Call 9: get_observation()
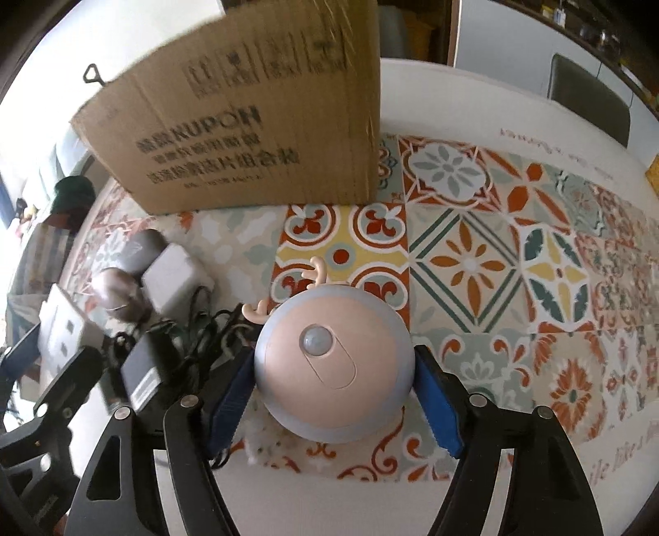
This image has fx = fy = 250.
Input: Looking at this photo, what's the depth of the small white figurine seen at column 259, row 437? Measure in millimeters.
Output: 127
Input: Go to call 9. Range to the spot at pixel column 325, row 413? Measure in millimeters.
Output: 82
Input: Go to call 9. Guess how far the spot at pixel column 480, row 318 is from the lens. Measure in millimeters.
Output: 141
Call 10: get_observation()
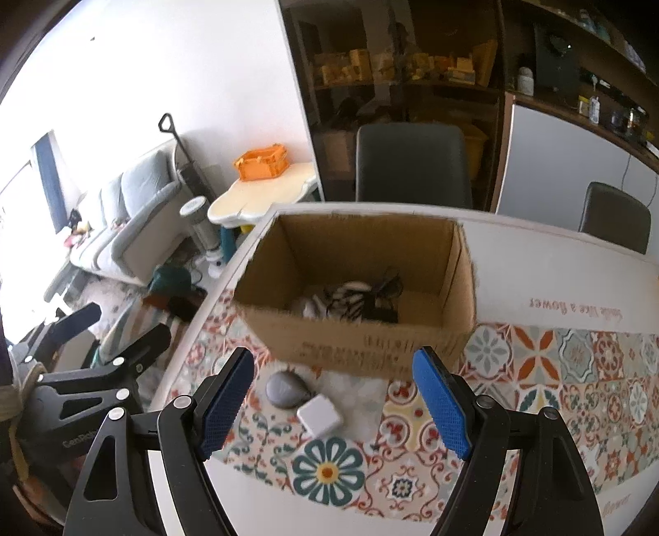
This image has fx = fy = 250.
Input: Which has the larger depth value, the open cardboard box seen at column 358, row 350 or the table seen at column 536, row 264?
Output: table
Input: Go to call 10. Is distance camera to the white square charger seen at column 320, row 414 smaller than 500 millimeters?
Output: yes
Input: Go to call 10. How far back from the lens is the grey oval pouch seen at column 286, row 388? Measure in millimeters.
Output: 295
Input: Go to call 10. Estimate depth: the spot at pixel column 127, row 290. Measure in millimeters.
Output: 1744
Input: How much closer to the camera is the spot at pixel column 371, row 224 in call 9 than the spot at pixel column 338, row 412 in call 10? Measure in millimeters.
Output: 90
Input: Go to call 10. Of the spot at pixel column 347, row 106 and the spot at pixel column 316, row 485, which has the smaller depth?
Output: spot at pixel column 316, row 485
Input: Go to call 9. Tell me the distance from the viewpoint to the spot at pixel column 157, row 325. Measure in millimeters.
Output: 159
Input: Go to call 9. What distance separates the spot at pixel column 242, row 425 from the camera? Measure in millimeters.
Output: 131
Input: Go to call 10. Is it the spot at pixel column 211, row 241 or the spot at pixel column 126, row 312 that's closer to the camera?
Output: spot at pixel column 126, row 312
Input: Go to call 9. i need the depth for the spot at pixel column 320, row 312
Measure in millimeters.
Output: 91
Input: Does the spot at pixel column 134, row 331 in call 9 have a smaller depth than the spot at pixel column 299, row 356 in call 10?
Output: yes
